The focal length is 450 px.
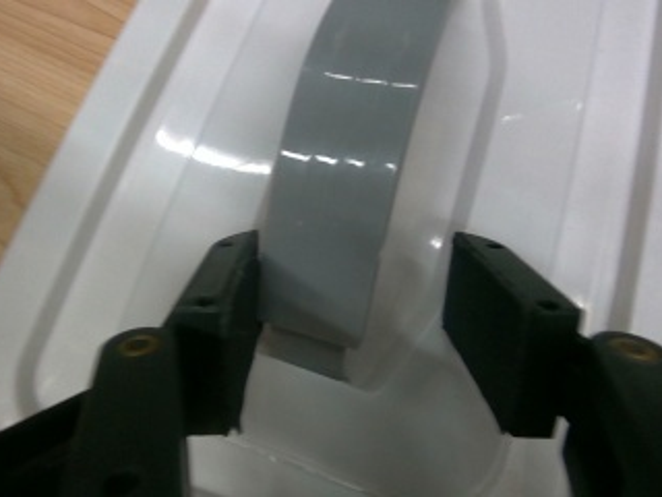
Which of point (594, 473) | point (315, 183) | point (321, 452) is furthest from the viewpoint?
point (321, 452)

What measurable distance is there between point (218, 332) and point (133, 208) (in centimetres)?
7.7

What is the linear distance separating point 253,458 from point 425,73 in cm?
9.7

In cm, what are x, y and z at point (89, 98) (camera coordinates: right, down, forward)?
(-7.1, -4.4, 12.8)

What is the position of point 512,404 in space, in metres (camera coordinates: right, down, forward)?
(0.029, 0.025, 0.073)

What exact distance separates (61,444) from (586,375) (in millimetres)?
74

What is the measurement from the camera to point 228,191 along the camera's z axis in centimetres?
13.0

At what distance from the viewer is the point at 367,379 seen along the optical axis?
117 mm

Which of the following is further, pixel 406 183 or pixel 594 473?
pixel 406 183

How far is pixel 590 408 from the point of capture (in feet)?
0.208

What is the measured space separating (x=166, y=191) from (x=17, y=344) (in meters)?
0.055

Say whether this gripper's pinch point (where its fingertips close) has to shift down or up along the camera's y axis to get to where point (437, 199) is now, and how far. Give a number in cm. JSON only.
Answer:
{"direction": "up", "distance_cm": 2.0}

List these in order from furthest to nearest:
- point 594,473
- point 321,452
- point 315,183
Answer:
point 321,452 → point 315,183 → point 594,473

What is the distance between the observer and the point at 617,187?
0.430ft

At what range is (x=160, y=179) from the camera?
0.427 ft

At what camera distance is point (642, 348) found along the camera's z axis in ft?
0.216

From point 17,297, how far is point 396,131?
0.335ft

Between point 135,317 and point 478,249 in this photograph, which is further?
point 135,317

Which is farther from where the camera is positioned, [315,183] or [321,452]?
[321,452]

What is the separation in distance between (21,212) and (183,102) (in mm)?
57

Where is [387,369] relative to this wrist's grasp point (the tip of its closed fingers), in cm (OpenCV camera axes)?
(1.1, 2.5, 0.5)

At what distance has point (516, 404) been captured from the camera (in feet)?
0.239

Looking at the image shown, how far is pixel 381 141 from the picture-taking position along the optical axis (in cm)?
8.5

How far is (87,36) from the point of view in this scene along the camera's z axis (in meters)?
0.143

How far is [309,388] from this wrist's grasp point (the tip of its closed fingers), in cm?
3.1

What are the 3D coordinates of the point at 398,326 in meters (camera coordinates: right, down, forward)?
(0.018, 0.021, 0.121)

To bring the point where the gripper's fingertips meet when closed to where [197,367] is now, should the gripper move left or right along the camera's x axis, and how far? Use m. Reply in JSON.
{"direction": "left", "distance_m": 0.024}
